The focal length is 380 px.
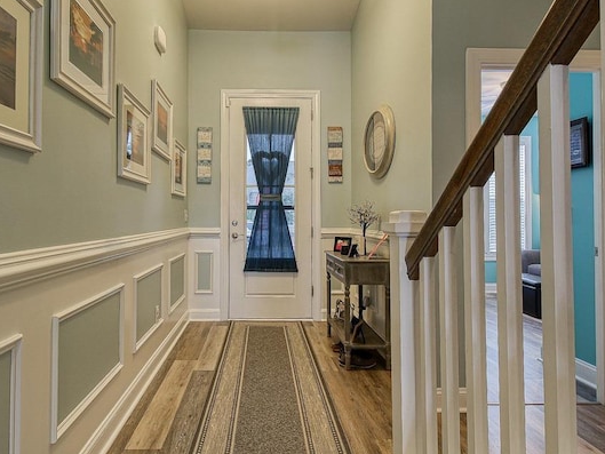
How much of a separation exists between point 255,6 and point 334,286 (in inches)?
112

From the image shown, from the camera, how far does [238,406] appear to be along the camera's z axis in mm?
2103

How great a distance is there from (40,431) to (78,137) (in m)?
1.04

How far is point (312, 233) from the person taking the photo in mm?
4063

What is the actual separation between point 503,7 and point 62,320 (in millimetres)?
2680

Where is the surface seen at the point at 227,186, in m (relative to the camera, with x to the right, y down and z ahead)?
(-0.80, -0.42, 4.00)

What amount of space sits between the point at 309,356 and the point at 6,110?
2.50 metres

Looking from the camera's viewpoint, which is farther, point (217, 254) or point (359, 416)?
point (217, 254)

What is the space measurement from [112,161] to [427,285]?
1553 millimetres

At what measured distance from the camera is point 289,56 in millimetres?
4086

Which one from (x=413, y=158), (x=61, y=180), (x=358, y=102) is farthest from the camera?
(x=358, y=102)

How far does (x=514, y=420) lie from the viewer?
2.45 feet

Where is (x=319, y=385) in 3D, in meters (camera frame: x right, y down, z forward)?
(0.11, 1.01, 2.41)

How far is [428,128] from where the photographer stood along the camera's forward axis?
2.20m

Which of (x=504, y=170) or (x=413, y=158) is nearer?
(x=504, y=170)

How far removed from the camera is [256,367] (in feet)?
8.81

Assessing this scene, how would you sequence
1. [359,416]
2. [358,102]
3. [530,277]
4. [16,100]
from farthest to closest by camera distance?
[530,277] > [358,102] > [359,416] > [16,100]

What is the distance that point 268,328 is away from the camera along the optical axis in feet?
12.1

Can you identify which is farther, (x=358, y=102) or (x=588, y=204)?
(x=358, y=102)

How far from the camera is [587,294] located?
8.60ft

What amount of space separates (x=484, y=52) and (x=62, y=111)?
6.98 feet

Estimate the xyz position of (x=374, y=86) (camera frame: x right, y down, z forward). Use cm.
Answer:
(60, -117, 326)

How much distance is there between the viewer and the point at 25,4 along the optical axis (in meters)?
1.10
